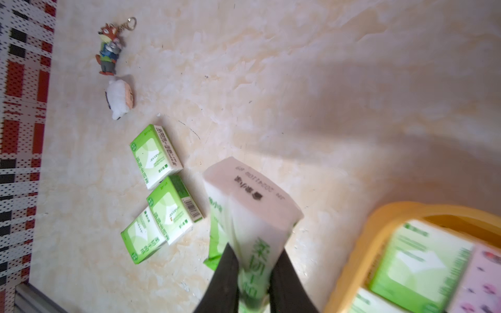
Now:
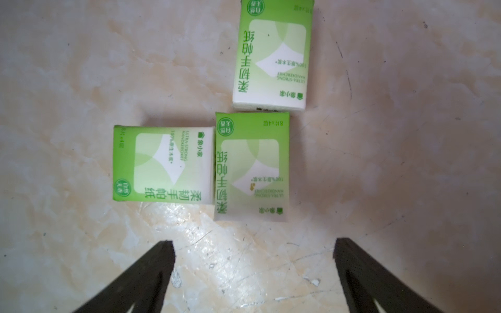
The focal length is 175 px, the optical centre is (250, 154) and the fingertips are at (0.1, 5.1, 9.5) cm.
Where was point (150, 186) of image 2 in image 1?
[141, 248]
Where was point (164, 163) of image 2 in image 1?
[140, 234]
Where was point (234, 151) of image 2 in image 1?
[158, 209]
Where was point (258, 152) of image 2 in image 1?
[165, 202]
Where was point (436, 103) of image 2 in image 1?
[235, 104]
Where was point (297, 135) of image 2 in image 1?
[189, 175]
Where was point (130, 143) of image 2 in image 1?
[127, 235]
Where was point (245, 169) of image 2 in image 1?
[165, 214]
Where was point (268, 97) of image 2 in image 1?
[156, 177]
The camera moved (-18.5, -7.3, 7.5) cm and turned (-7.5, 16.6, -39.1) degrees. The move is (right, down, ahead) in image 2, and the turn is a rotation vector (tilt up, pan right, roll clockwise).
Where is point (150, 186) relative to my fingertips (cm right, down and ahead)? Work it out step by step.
In image 1: (141, 248)
Lens distortion: small
With the camera's turn undone = (141, 248) rotated by (7.5, -16.6, 39.1) degrees = (19, 115)
Parallax in x = 19 - 150 = -131 px
Pixels from centre = 19 - 250 = -231 px
Depth = (focal length * move right - pixels from centre * move ahead) / parallax = (175 * (-18.5) - (-231) * 7.5) / (-131) = (-3237.5 - (-1732.5)) / (-131) = -1505 / (-131) = 11.5 cm
Right of the camera ≈ -6.6 cm
Down from the camera ≈ 1.9 cm
Offset = (right, down, depth) - fingertips = (-6.6, 1.9, 11.5) - (0.1, 5.1, 9.5) = (-6.7, -3.2, 2.0) cm
Between the fingers? no
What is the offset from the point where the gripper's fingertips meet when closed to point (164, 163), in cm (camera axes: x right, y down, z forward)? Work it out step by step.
In image 1: (140, 234)
Lens distortion: small
With the camera's turn undone = (140, 234) rotated by (7.5, -16.6, 39.1) degrees = (28, 100)
Parallax in x = 28 - 164 = -136 px
Pixels from centre = 28 - 250 = -222 px
Depth = (focal length * move right - pixels from centre * move ahead) / parallax = (175 * (-18.5) - (-222) * 7.5) / (-136) = (-3237.5 - (-1665)) / (-136) = -1572.5 / (-136) = 11.6 cm
Right of the camera = (x - centre x) * depth / focal length = (164 - 250) * 11.6 / 175 = -5.7 cm
Down from the camera = (y - centre y) * depth / focal length = (163 - 154) * 11.6 / 175 = 0.6 cm
Offset = (right, down, depth) - fingertips = (-5.7, 0.6, 11.6) - (0.1, 5.1, 9.5) = (-5.8, -4.5, 2.1) cm
Between the fingers? no
